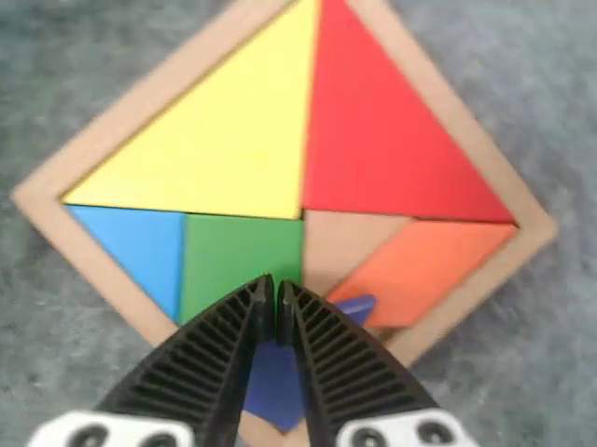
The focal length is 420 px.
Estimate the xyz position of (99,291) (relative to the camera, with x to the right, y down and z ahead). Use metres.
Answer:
(-0.067, 0.022, 0.135)

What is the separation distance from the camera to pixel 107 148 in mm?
123

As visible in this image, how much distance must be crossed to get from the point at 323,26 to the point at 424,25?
37mm

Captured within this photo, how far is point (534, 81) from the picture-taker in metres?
0.143

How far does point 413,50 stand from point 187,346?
0.105 metres

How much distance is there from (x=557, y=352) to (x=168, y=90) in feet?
0.520

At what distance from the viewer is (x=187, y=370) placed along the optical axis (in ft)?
0.291

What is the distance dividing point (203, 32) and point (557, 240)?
5.32 inches

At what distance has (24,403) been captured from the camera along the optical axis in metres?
0.136

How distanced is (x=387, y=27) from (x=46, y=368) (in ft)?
0.497

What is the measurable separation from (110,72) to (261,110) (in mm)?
49

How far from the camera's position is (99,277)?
0.126 meters

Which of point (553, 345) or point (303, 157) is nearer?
point (303, 157)

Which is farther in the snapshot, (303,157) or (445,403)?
(445,403)

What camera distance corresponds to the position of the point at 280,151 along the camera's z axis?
127 millimetres

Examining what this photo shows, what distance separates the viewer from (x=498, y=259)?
0.138m

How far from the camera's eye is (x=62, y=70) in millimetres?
129

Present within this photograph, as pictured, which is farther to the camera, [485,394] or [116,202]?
[485,394]

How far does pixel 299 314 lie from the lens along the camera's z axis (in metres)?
0.110

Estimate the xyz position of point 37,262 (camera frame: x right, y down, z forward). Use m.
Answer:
(-0.085, 0.012, 0.133)

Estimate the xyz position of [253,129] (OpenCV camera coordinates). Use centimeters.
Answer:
(-1.6, -2.8, 12.6)
